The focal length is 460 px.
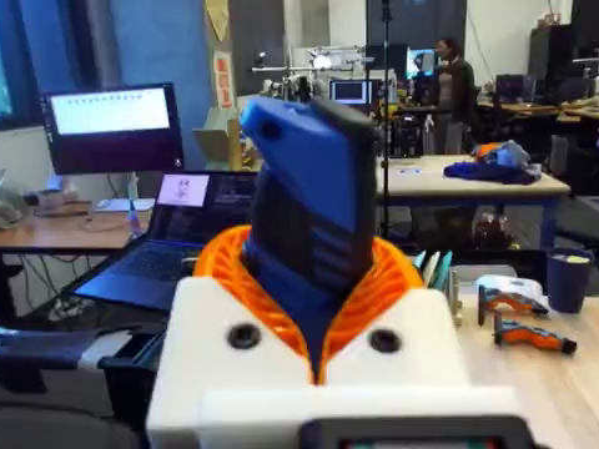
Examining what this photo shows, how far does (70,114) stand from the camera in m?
2.01

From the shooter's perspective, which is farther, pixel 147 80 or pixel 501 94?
pixel 501 94

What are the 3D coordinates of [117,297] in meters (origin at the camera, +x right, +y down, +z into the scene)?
(-0.382, 0.154, 0.972)

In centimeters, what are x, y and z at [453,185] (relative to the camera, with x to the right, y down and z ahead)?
(81.3, -20.8, 239.3)

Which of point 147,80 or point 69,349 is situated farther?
point 147,80

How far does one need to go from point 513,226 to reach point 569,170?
1860 millimetres

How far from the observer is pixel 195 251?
3.783ft

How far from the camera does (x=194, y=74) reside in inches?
126.31

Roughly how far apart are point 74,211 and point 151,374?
69.75 inches

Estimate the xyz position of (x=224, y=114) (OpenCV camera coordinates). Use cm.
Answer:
(-43.1, -63.3, 261.2)

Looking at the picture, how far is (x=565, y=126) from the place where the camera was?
504.2 cm

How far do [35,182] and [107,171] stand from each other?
992 millimetres

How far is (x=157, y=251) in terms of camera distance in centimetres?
116.3

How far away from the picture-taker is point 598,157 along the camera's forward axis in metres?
4.37

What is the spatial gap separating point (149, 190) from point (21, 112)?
887 millimetres

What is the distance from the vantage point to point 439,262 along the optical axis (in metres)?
0.80

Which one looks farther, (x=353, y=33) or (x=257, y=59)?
(x=353, y=33)

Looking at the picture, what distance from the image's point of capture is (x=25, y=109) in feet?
9.21

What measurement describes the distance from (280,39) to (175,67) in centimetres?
246.3

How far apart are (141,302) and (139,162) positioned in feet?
3.96

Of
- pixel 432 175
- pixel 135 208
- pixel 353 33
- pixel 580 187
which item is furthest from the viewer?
pixel 353 33

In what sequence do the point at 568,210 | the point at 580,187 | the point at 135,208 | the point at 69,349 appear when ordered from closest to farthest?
the point at 69,349 → the point at 135,208 → the point at 568,210 → the point at 580,187

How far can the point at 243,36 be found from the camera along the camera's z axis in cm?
521.1
